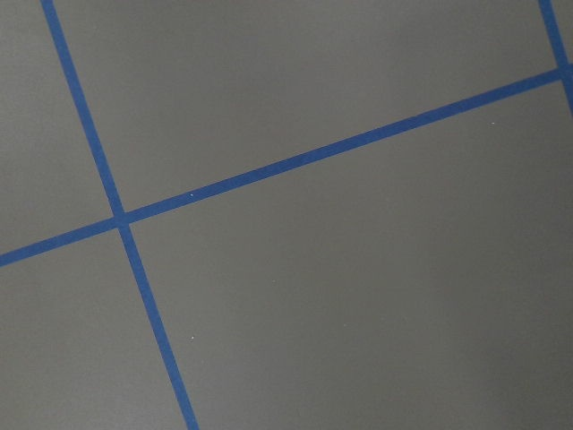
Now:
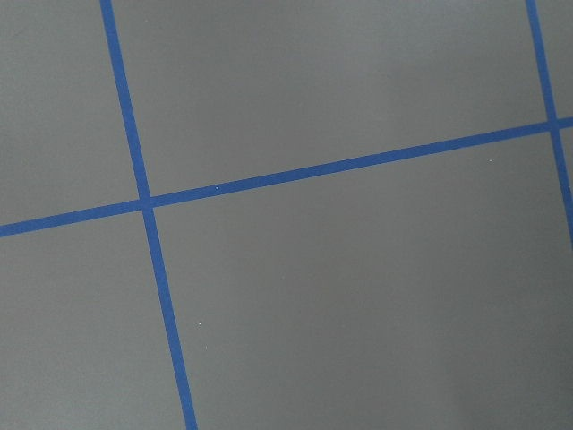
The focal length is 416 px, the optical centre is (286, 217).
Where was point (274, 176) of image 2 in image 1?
[250, 173]
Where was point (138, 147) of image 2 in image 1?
[104, 162]
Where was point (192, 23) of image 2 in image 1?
[141, 22]
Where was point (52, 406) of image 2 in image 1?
out of view
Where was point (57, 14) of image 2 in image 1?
[5, 36]
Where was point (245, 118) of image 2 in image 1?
[211, 116]
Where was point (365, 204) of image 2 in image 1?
[354, 191]
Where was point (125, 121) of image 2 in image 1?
[88, 137]
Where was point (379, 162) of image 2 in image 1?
[364, 143]
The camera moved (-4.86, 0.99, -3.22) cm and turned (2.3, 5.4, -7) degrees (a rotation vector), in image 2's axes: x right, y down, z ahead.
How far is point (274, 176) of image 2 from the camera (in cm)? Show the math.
Same point in image 1: (250, 173)
Lens distortion: small
Corrected for the turn = (250, 173) rotated by (-2.3, -5.4, 7) degrees = (215, 183)
Disparity in x = 215 − 274 = -59 px
Pixels from centre = 215 − 286 = -71 px
Depth = (focal length × move right − pixels from centre × move ahead) / disparity = (416 × (-4.86) − (-71) × (-3.22)) / (-59) = (-2021.76 − 228.62) / (-59) = -2250.38 / (-59) = 38.1 cm
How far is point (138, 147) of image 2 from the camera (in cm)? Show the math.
Same point in image 1: (104, 162)
Lens distortion: small
Corrected for the turn = (104, 162) rotated by (-2.3, -5.4, 7) degrees = (64, 152)
Disparity in x = 64 − 138 = -74 px
Pixels from centre = 64 − 286 = -222 px
Depth = (focal length × move right − pixels from centre × move ahead) / disparity = (416 × (-4.86) − (-222) × (-3.22)) / (-74) = (-2021.76 − 714.84) / (-74) = -2736.6 / (-74) = 37.0 cm
